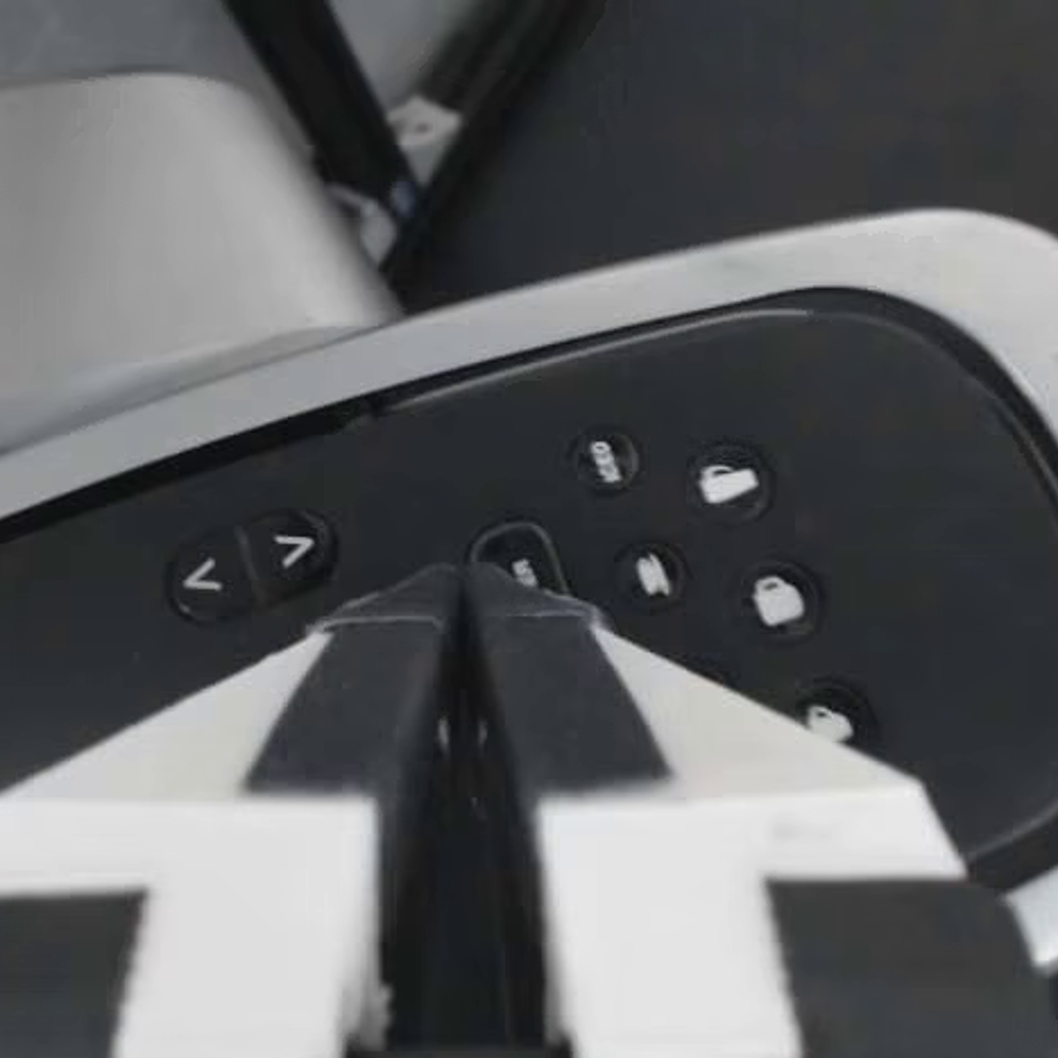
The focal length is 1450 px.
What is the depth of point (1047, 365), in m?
0.191
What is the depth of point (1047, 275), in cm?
19.6
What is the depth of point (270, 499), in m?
0.186
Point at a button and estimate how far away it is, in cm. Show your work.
Position in the image: (519, 549)
Opposite edges: (483, 533), (559, 568)
Apparent size = sqrt((559 - 483)**2 + (568 - 533)**2) = 84 px
Real size ~ 1.1 cm
Depth = focal length * real size / apparent size = 1450 * 1.1 / 84 = 19.0 cm
